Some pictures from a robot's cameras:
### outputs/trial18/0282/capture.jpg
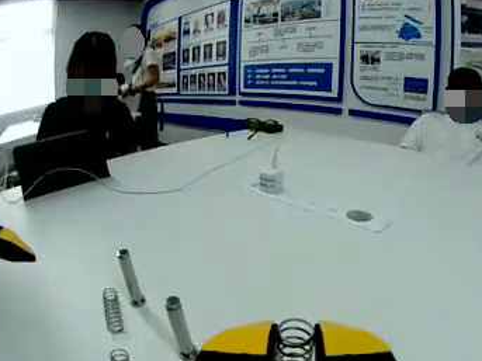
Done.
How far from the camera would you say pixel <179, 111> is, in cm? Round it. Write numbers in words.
Four hundred five centimetres
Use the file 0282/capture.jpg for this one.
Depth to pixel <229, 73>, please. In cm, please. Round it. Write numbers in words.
Three hundred ten centimetres
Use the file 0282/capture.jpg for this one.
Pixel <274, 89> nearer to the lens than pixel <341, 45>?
Nope
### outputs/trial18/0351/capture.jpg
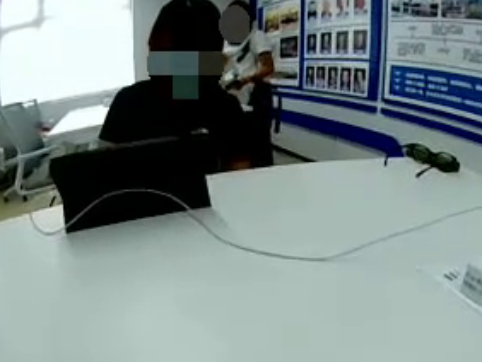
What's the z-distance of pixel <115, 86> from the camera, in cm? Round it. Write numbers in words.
Four hundred thirty-nine centimetres
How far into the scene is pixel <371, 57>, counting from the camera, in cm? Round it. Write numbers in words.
Two hundred seventy-seven centimetres
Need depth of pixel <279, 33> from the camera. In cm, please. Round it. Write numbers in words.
Four hundred nine centimetres
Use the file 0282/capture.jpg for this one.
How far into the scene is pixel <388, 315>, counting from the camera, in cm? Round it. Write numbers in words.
Twenty-two centimetres
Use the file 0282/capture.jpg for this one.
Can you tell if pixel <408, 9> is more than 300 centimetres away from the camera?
Nope
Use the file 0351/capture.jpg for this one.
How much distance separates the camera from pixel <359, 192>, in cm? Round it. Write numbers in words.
Sixty-three centimetres
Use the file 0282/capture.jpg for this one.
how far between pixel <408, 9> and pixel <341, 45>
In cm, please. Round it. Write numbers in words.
Sixty-three centimetres
